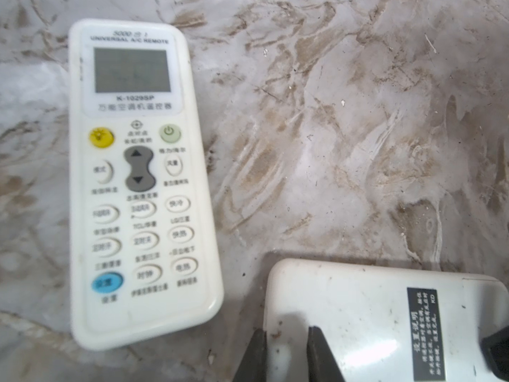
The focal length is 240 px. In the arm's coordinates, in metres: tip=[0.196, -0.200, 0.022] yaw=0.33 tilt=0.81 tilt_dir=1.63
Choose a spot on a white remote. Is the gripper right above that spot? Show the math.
White remote: at (375, 316)
Spot straight below the gripper: (284, 347)
Gap right in the picture ~ 0.042 m
Gap up in the picture ~ 0.010 m
Picture right, in the arm's axes = (cos(yaw), sin(yaw)) = (cos(0.33), sin(0.33)) = (0.946, 0.324)
Picture up, in the arm's axes = (-sin(yaw), cos(yaw)) = (-0.324, 0.946)
Move = gap right * picture right + gap up * picture up = 0.042 * (0.946, 0.324) + 0.010 * (-0.324, 0.946) = (0.036, 0.023) m
Target = tip + move = (0.196, -0.200) + (0.036, 0.023) = (0.232, -0.177) m
Length of the move = sqrt(0.036**2 + 0.023**2) = 0.043 m
Lined up (within 0.02 m)? 0.043 >= 0.02, so no
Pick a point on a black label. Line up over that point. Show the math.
Black label: at (427, 335)
Spot straight below the gripper: (284, 347)
Gap right in the picture ~ 0.068 m
Gap up in the picture ~ 0.001 m
Picture right, in the arm's axes = (cos(yaw), sin(yaw)) = (cos(0.33), sin(0.33)) = (0.946, 0.324)
Picture up, in the arm's axes = (-sin(yaw), cos(yaw)) = (-0.324, 0.946)
Move = gap right * picture right + gap up * picture up = 0.068 * (0.946, 0.324) + 0.001 * (-0.324, 0.946) = (0.064, 0.023) m
Target = tip + move = (0.196, -0.200) + (0.064, 0.023) = (0.260, -0.177) m
Length of the move = sqrt(0.064**2 + 0.023**2) = 0.068 m
Lined up to begin with (within 0.02 m)? 0.068 >= 0.02, so no
